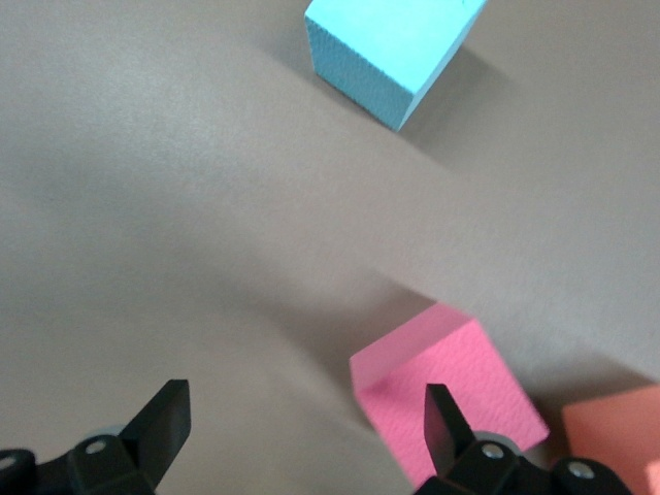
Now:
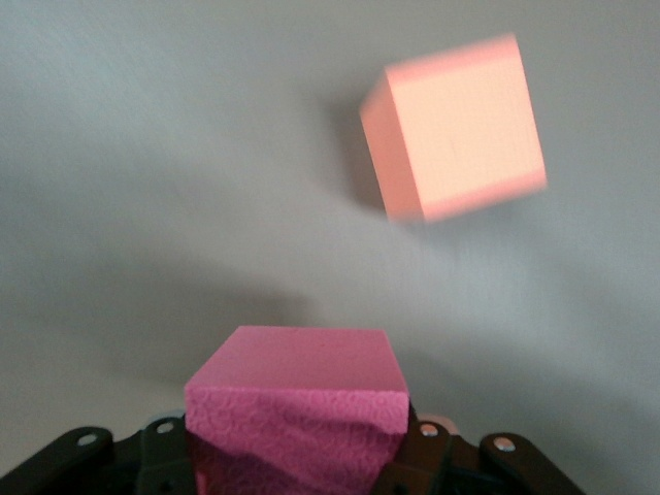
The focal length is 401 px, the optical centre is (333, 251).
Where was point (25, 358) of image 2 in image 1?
out of view
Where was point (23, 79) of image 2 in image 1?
[255, 368]
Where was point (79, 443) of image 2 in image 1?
on the gripper
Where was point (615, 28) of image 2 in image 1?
out of view
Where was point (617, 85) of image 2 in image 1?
out of view
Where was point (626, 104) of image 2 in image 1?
out of view
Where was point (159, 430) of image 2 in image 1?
on the gripper
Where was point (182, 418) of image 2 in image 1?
on the gripper
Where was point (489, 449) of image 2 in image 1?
on the gripper
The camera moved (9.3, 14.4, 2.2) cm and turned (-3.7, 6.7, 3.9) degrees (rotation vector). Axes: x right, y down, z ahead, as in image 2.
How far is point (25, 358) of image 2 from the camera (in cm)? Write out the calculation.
Match in image 1: out of view, so can't triangulate
Depth by eye ≈ 21.4 cm
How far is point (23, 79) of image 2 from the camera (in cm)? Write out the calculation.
Match in image 1: (255, 368)
Lens distortion: small
Without the rotation = (255, 368) rotated by (3.7, -6.7, -3.9) degrees = (214, 350)
Shift in y = 350 − 79 = 271 px
Pixels from centre = 350 − 251 = 99 px
Depth = (focal length × move down − pixels from centre × move ahead) ÷ shift = (401 × 14.4 − 99 × 2.2) ÷ 271 = (5774.4 − 217.8) ÷ 271 = 5556.6 ÷ 271 = 20.5 cm
